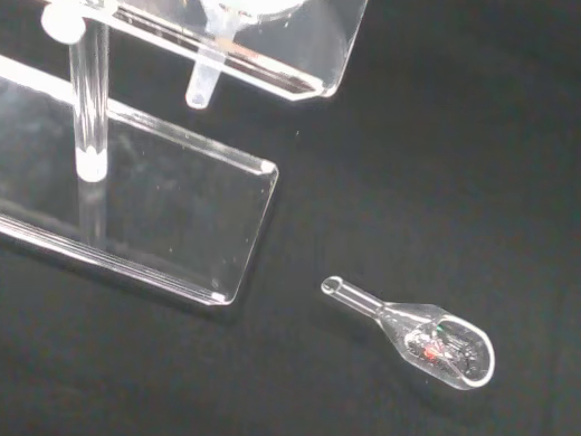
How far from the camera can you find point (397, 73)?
18.98 inches

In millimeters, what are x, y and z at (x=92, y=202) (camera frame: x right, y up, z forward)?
(-111, 8, 384)

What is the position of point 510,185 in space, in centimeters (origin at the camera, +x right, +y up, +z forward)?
(14.9, 2.2, 46.5)

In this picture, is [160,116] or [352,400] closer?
[352,400]

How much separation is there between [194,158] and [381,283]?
135 millimetres

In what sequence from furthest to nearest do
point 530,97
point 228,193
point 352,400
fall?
point 530,97, point 228,193, point 352,400

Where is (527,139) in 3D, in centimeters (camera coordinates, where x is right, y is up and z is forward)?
(16.9, 5.6, 48.7)

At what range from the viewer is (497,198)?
1.503 feet

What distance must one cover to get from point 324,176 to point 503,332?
14.5 centimetres

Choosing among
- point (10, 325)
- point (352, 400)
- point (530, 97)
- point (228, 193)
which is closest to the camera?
point (10, 325)

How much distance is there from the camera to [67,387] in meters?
0.342

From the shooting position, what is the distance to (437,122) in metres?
0.472

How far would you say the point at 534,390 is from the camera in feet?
1.327

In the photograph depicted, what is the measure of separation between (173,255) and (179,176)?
1.99 inches

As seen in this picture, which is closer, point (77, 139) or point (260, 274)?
point (77, 139)

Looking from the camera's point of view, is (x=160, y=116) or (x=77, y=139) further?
(x=160, y=116)

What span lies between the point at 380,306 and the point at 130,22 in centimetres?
23.3

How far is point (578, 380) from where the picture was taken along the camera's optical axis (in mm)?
415

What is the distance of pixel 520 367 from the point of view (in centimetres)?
40.8

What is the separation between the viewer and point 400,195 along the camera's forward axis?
439 millimetres

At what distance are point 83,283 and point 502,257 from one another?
25.7 centimetres

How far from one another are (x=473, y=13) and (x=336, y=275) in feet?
0.831

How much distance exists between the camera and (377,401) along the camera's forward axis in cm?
37.8
